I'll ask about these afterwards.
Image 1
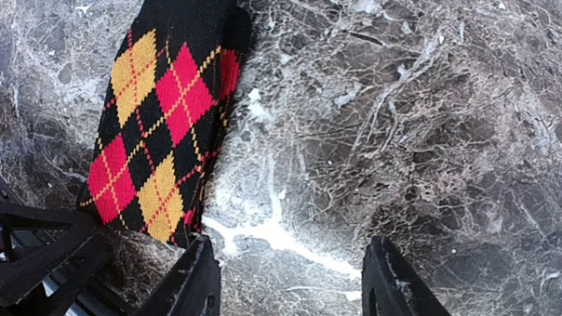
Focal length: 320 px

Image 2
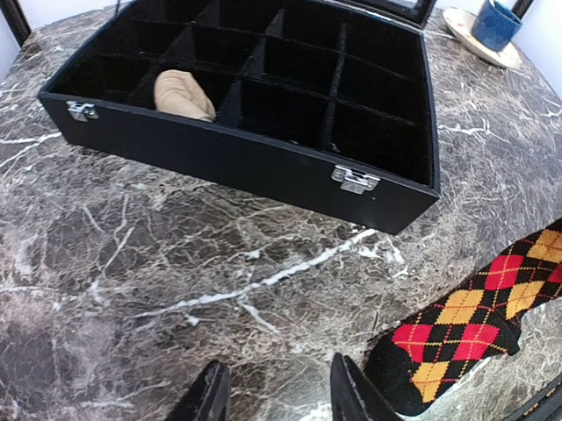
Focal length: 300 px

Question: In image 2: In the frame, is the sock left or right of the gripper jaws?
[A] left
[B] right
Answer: B

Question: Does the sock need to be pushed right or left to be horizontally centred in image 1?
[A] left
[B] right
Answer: B

